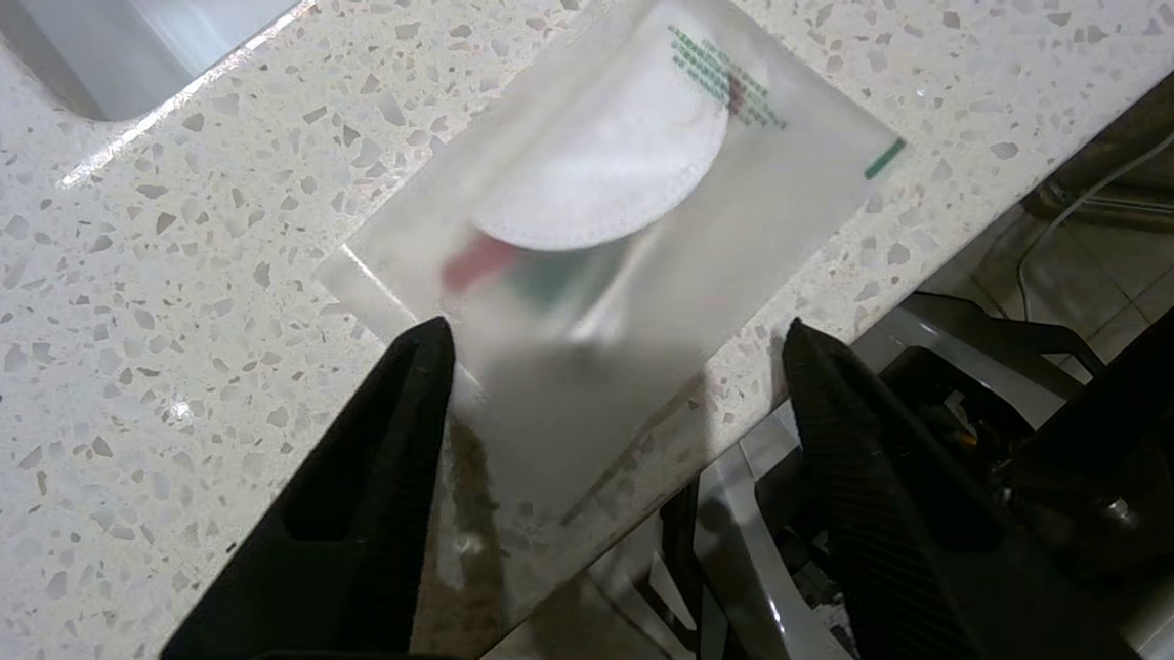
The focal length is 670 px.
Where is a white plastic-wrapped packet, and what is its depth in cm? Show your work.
Location: (609, 221)
Edge pixels: (464, 368), (784, 48)
Span in the image = sqrt((784 - 464)^2 + (368 - 48)^2) = 453 px
Physical span: about 9.5 cm
Depth = focal length * physical span / span in the image = 670 * 9.5 / 453 = 14.1 cm
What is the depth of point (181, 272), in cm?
13.3
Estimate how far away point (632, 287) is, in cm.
13.4
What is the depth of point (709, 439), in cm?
13.3
